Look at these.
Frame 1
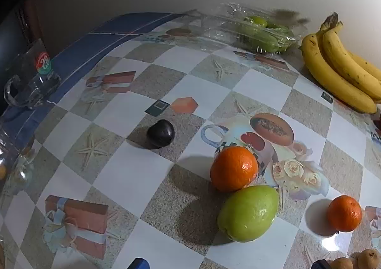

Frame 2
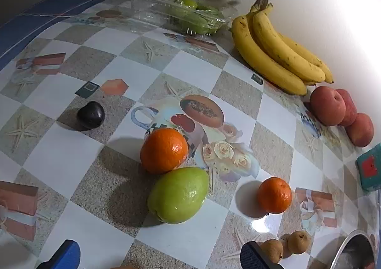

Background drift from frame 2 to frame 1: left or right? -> right
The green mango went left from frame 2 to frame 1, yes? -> no
